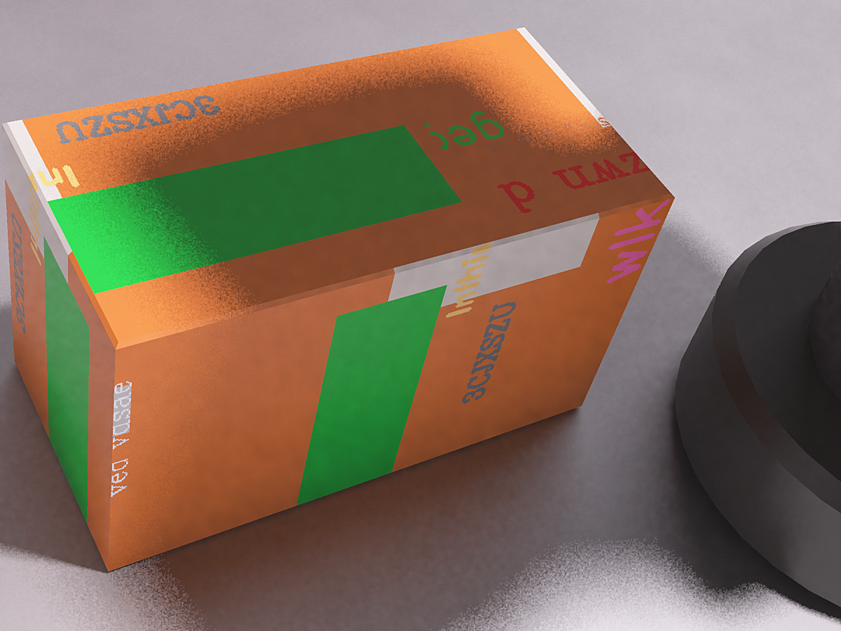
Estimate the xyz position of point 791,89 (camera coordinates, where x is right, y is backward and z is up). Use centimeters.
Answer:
(12.5, -44.6, 7.6)

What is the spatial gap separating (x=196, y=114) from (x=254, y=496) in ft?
0.27

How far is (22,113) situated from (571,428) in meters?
0.17

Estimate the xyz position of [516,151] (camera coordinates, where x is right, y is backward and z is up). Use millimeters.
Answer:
(20, -279, 35)

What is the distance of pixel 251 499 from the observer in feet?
0.93

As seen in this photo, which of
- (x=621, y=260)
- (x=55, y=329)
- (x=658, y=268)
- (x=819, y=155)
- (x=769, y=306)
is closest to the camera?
(x=55, y=329)

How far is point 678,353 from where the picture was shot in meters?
0.35

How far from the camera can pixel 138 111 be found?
265mm

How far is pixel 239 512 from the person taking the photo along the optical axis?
11.22 inches

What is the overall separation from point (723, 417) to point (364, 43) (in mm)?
179

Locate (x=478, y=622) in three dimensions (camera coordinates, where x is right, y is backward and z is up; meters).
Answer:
(0.012, -0.285, -0.066)

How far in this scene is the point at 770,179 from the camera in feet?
1.35

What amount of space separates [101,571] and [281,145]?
9.7 cm

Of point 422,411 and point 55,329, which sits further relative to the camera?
point 422,411

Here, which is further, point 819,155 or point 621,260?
point 819,155

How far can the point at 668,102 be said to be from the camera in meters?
0.43

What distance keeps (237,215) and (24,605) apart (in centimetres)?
9.2

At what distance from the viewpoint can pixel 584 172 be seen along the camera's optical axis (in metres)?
0.28

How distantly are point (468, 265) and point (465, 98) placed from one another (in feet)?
0.15

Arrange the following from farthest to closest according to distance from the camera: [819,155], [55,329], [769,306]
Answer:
1. [819,155]
2. [769,306]
3. [55,329]

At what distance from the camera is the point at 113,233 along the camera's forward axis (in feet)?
0.79

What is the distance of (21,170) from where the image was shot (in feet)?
0.83
